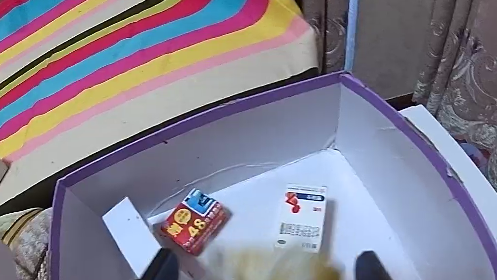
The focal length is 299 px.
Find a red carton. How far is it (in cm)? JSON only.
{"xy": [196, 226], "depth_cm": 28.4}
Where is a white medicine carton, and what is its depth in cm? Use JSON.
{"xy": [302, 221], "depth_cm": 26.3}
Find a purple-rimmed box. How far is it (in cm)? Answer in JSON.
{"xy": [408, 194], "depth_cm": 25.0}
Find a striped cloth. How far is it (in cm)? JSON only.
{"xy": [94, 32], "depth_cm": 43.3}
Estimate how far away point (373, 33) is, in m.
0.721
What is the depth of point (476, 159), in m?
0.809
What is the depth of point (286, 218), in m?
0.266
